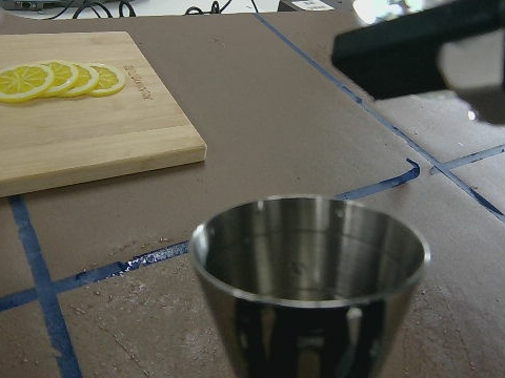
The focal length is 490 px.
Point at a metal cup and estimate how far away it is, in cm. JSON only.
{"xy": [310, 277], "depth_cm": 13.8}
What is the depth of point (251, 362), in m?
0.100
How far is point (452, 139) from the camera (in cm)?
57.6
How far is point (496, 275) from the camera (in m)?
0.402
